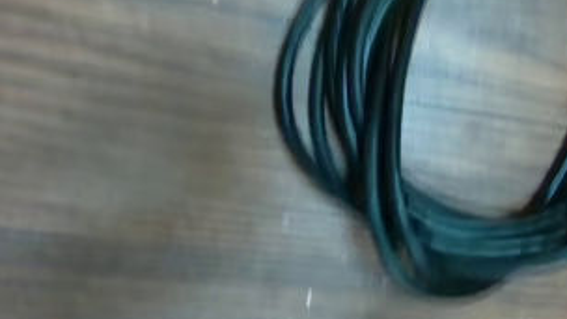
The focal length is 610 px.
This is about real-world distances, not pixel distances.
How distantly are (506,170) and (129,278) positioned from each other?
0.369 feet

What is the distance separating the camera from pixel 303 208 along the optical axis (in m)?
0.175

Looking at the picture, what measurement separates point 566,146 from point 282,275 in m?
0.095

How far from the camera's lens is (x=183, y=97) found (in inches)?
6.84

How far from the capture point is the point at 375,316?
17.7cm

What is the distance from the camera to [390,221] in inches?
6.65

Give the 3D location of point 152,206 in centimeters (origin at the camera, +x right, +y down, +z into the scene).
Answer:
(-3.5, 1.3, 17.4)

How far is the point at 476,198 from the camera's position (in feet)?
0.581

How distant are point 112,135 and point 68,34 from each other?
28mm

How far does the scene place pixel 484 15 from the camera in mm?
176

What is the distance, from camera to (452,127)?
0.176 metres

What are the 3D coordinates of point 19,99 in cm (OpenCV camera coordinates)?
(-6.7, -1.5, 17.3)

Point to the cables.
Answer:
[347, 103]

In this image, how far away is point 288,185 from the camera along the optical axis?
0.175 meters

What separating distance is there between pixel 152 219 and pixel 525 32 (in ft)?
0.399
